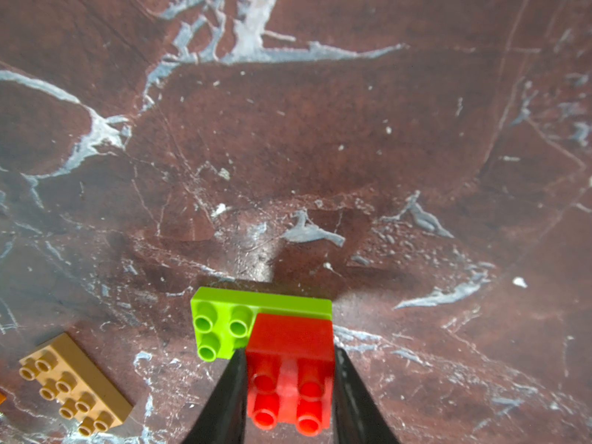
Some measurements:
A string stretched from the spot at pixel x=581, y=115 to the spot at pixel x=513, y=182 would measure 1 inch.
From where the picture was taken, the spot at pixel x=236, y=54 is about 3 inches away.
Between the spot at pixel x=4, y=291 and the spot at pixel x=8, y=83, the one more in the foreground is the spot at pixel x=8, y=83.
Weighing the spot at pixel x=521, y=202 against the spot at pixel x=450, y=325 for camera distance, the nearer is the spot at pixel x=521, y=202.
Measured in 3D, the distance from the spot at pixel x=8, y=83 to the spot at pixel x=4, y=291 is 4 inches.
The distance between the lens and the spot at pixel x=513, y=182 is 4 inches.
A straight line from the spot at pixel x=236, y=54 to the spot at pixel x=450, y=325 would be 5 inches long.
